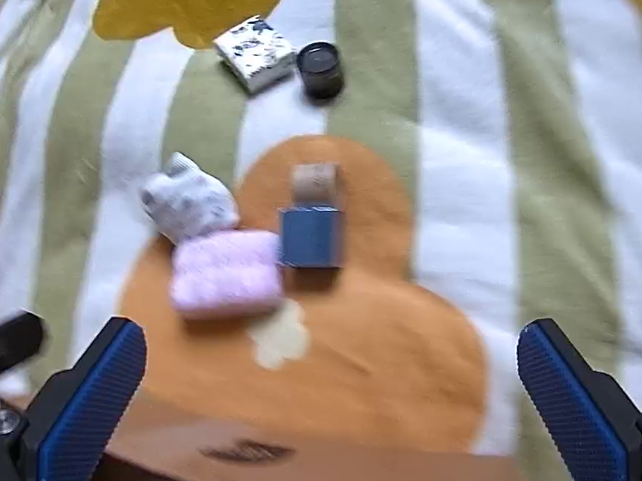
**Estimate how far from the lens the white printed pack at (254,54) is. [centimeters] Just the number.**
35.6

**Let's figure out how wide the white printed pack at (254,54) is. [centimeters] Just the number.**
5.1

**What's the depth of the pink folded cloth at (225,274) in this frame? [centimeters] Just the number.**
29.3

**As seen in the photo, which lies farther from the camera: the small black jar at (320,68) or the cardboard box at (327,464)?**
small black jar

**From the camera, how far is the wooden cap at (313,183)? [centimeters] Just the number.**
30.2

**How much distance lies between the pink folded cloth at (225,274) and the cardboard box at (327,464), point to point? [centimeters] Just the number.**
13.7

